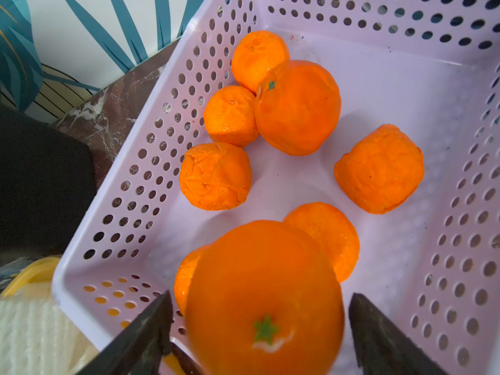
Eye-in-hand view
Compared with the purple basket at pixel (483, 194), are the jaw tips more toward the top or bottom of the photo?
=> bottom
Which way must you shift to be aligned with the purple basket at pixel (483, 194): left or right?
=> right
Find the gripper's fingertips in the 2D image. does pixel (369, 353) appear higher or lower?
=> lower
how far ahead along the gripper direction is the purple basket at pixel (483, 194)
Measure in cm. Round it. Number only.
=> 6
